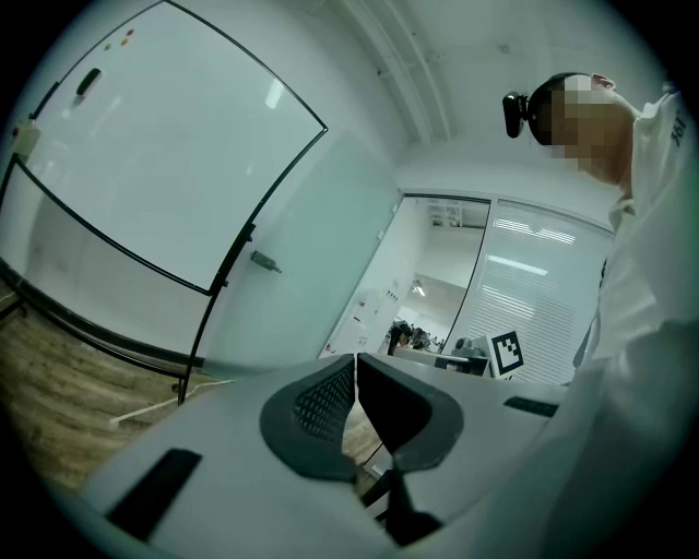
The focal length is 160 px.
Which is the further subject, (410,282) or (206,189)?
(410,282)

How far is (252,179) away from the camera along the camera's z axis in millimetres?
526

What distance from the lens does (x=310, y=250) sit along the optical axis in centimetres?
121.3

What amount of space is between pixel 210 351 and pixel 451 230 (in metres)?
3.98

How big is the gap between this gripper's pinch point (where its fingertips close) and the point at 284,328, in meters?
1.32

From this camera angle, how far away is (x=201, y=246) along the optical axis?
0.47 m

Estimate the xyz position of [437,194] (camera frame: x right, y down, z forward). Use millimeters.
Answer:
(839, -808, 1413)

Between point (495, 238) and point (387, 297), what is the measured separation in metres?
1.76

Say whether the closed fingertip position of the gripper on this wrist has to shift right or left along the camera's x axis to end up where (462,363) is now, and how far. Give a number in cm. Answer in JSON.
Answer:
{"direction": "right", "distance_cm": 14.4}

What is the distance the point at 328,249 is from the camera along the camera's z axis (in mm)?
1289

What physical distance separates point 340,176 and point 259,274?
974mm

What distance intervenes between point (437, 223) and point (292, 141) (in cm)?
330.4

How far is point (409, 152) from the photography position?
5.926 feet

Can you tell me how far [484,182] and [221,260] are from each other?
201.2cm

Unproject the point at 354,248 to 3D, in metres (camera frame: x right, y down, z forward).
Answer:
(0.024, -0.252, 1.420)

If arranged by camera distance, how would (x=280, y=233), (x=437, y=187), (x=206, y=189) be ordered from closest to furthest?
1. (x=206, y=189)
2. (x=280, y=233)
3. (x=437, y=187)

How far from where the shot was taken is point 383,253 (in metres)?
2.19

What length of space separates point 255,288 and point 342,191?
994 mm

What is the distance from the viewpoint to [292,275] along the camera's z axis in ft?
3.88

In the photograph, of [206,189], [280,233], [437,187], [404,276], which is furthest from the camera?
[404,276]

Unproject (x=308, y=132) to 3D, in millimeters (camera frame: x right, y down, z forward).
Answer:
(-194, -652, 589)

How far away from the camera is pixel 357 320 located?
6.470 ft

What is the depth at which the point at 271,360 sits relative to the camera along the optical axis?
1250 mm

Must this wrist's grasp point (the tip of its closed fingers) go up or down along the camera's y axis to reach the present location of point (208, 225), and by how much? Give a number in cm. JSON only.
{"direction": "up", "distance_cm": 24.0}

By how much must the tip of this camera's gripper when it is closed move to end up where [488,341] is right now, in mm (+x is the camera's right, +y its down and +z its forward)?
(186, 38, 76)
